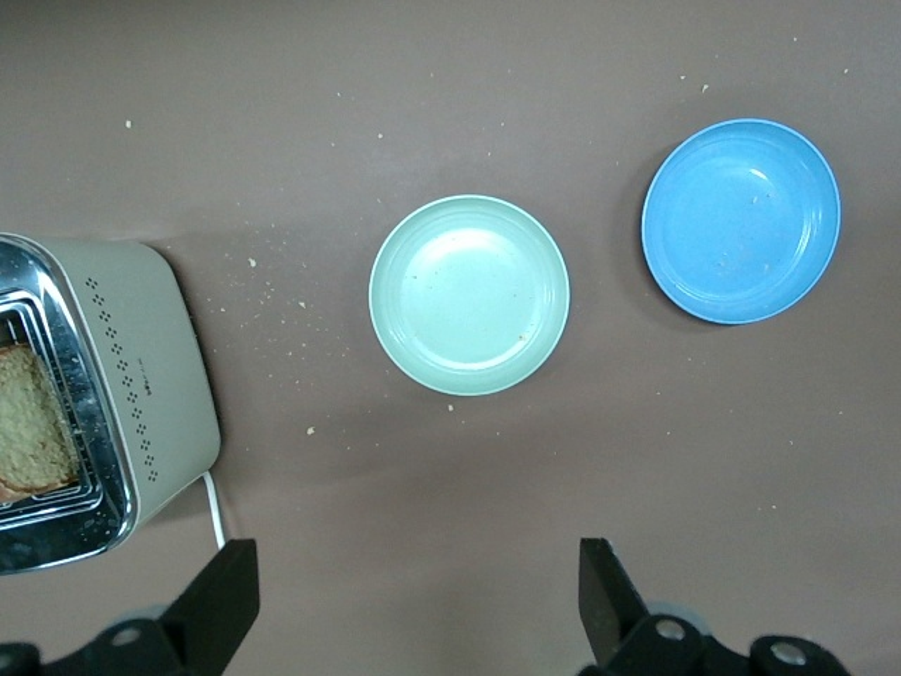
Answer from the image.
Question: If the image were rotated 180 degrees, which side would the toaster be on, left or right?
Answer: right

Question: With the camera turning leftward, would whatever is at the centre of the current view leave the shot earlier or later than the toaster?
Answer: earlier

